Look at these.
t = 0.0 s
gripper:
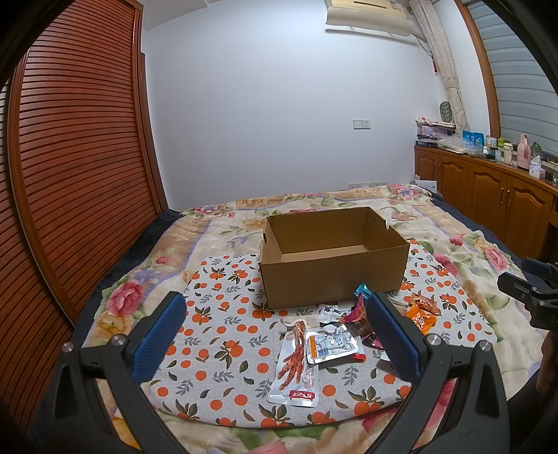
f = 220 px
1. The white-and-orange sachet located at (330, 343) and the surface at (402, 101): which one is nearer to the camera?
the white-and-orange sachet located at (330, 343)
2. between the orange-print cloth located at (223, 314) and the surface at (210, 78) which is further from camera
the surface at (210, 78)
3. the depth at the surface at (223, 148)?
1.80 m
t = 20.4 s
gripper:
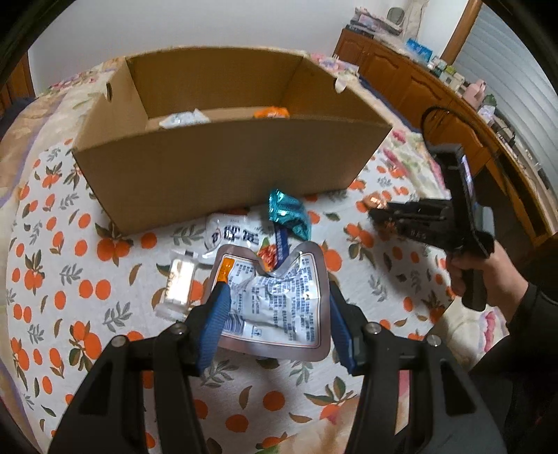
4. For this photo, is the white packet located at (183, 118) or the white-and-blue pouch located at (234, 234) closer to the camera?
the white-and-blue pouch
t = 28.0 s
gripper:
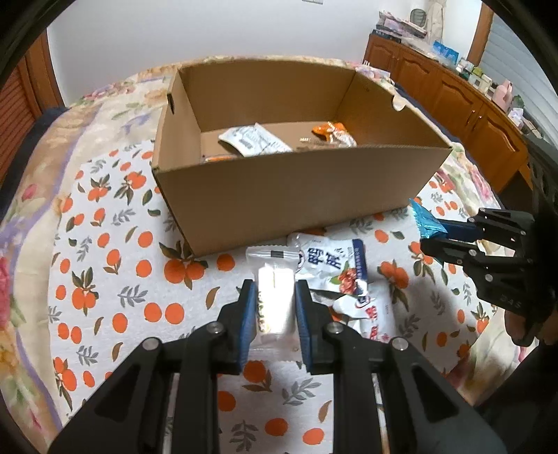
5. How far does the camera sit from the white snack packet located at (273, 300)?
0.12 m
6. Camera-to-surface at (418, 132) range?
0.22 m
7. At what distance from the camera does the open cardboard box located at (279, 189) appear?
0.15 m
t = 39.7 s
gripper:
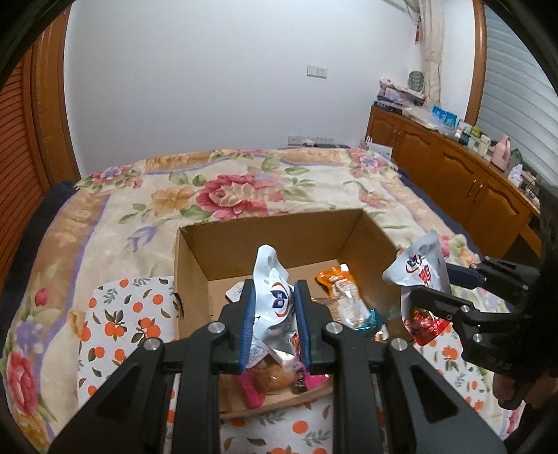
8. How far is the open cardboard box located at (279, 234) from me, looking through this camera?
0.34 m
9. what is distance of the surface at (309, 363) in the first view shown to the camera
0.29 m
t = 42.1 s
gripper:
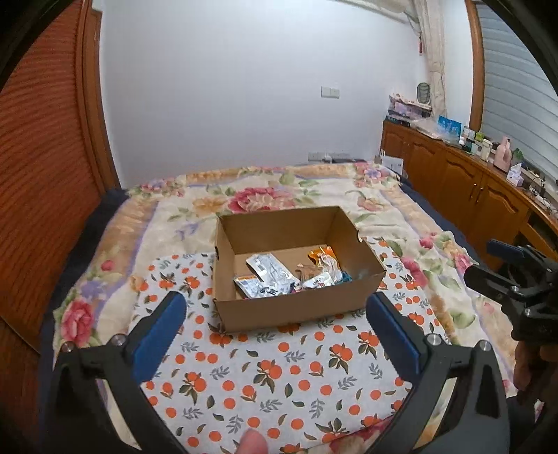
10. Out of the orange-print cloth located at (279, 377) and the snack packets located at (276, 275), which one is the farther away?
the snack packets
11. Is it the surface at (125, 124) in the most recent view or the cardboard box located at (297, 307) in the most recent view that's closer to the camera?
the cardboard box located at (297, 307) in the most recent view
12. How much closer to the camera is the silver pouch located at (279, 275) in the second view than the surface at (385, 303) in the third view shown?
0.08 m
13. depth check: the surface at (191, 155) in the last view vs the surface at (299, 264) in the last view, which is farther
the surface at (191, 155) in the last view
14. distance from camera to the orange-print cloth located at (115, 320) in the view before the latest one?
0.26 m
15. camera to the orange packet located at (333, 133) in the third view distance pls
0.33 m
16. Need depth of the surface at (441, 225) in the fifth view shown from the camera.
0.73 m
